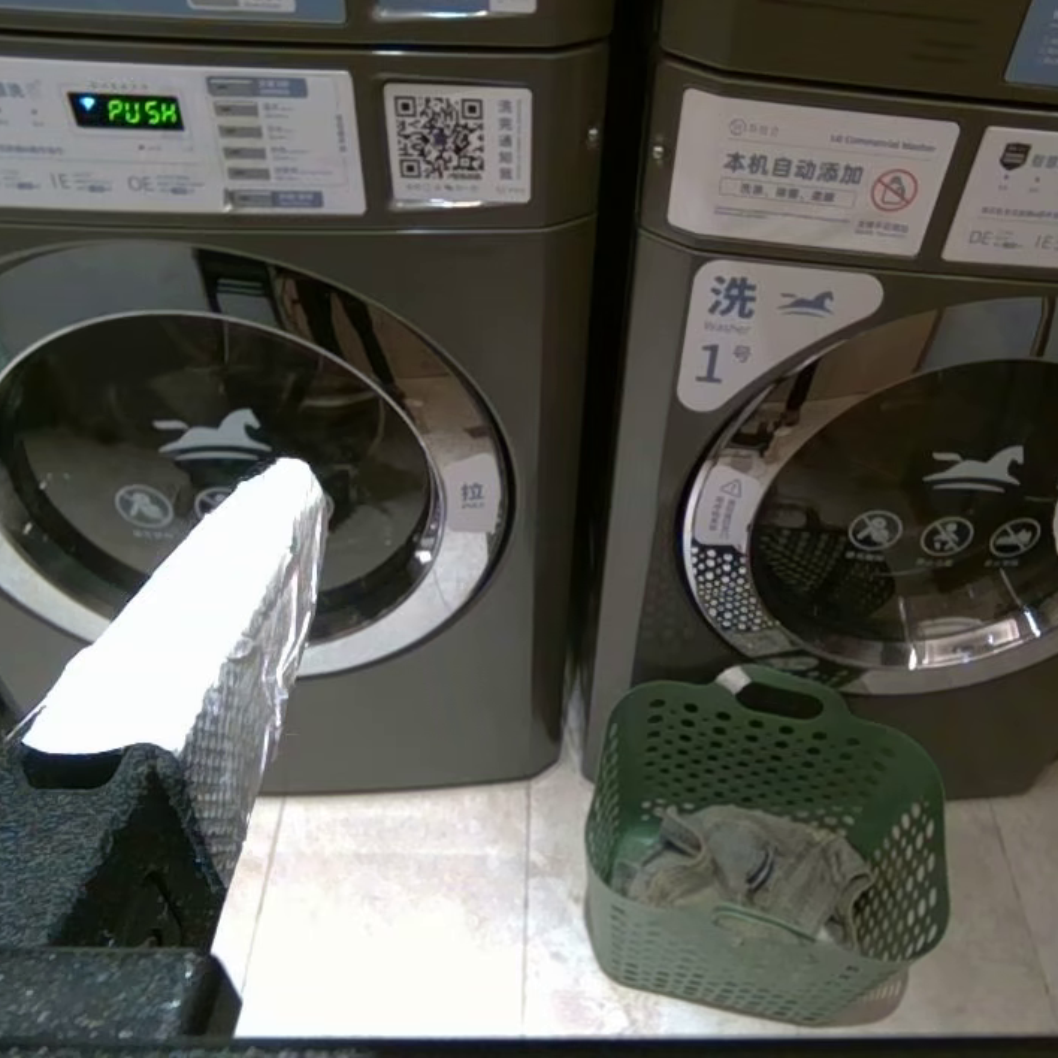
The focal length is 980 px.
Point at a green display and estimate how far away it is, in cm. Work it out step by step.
Location: (103, 111)
Edge pixels: (71, 109), (180, 113)
Apparent size = √((180 − 71)² + (113 − 109)²) = 109 px
True size ≈ 7.1 cm
Depth = focal length × true size ÷ apparent size = 980 × 7.1 ÷ 109 = 63.8 cm
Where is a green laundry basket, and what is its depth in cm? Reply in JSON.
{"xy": [833, 771], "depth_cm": 119.0}
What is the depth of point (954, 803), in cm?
138.7
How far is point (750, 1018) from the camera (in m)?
1.150
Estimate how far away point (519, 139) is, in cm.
70.2
